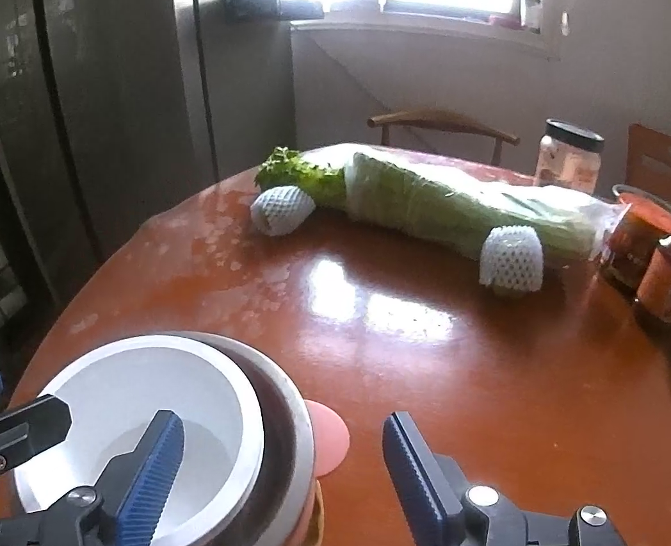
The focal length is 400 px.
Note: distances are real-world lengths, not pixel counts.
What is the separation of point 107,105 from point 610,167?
1586mm

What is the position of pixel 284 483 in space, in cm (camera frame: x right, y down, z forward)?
(-1.8, 8.1, 13.6)

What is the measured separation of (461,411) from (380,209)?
0.238 meters

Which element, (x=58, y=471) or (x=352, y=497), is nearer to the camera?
(x=58, y=471)

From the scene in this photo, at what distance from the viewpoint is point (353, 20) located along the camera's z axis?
1158 millimetres

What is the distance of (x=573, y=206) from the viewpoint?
0.364 meters

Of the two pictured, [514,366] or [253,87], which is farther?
[253,87]

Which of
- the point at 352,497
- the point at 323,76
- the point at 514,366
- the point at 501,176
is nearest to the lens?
the point at 352,497

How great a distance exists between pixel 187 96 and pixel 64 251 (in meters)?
0.842

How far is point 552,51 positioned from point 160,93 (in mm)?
1193

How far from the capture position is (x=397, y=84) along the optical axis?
124.8cm

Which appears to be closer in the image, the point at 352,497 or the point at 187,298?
the point at 352,497

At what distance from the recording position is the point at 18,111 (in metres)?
0.907

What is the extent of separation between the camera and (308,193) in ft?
1.448

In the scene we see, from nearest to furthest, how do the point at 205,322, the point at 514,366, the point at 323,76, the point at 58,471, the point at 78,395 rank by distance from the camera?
1. the point at 58,471
2. the point at 78,395
3. the point at 514,366
4. the point at 205,322
5. the point at 323,76

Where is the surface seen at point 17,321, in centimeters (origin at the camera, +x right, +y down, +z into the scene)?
(-140.3, 17.9, 133.1)

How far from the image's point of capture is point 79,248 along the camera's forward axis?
1163 millimetres

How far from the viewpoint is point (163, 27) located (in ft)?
2.218

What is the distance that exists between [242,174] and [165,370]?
1.569 ft

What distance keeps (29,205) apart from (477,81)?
1.643 m

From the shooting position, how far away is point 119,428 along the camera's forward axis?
16.8 cm

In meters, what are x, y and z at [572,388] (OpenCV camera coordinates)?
(0.193, 0.085, 0.266)

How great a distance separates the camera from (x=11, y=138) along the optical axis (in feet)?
3.211
